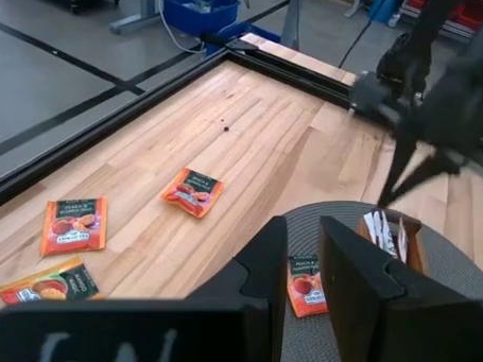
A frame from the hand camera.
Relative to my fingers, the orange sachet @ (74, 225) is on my left.
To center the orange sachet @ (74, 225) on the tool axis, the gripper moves 242 millimeters to the left and 137 millimeters down.
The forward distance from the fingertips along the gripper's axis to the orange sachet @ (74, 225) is 257 millimeters.
